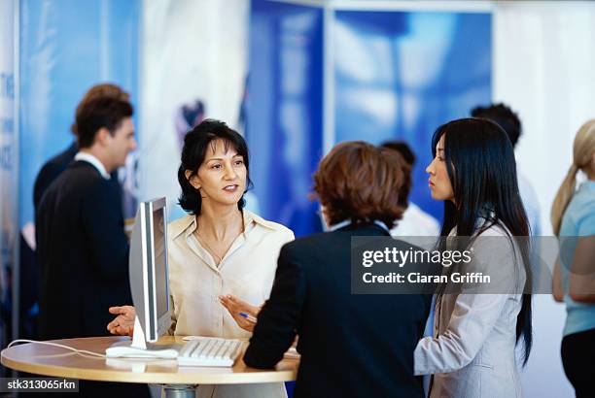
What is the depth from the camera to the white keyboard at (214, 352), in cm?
475.4
